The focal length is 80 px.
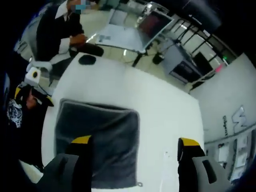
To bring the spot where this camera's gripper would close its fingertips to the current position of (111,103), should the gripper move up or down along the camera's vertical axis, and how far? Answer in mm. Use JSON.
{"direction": "up", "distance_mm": 40}

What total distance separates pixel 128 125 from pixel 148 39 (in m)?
0.415

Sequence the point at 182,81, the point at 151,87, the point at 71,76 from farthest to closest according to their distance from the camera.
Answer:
1. the point at 182,81
2. the point at 151,87
3. the point at 71,76

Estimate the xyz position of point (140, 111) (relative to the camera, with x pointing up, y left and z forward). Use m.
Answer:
(-0.054, -0.034, 0.394)

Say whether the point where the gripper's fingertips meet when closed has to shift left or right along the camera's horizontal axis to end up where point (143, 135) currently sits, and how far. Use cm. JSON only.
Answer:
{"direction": "right", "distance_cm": 3.3}

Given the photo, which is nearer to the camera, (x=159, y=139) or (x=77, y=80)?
(x=77, y=80)

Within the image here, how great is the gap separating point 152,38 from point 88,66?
0.348 m

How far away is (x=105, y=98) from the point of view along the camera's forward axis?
34.2cm

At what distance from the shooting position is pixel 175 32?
128.32 inches

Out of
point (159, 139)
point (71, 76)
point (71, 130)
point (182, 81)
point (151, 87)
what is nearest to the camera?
point (71, 130)

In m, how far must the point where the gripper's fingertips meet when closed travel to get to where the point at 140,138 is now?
0.236

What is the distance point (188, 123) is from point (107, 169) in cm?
61.0

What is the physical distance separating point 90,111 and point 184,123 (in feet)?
1.914

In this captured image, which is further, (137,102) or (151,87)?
(151,87)

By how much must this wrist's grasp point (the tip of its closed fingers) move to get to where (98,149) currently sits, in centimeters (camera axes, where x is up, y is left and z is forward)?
(-11.9, 13.3, 11.2)

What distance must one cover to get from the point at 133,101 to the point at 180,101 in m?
0.417

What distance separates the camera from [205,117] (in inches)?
69.42

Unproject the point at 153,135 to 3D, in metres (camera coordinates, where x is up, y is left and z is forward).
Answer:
(-0.169, -0.095, 0.368)

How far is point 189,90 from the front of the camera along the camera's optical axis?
7.518ft

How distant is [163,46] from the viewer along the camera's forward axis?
2.048m

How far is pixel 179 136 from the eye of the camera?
0.438 metres

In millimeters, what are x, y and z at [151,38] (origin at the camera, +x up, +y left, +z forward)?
(295, -82, 319)

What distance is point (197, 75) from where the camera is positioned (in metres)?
1.806

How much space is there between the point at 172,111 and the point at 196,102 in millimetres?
529

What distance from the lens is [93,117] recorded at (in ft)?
0.915

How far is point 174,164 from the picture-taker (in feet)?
1.115

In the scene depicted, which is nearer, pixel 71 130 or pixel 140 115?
pixel 71 130
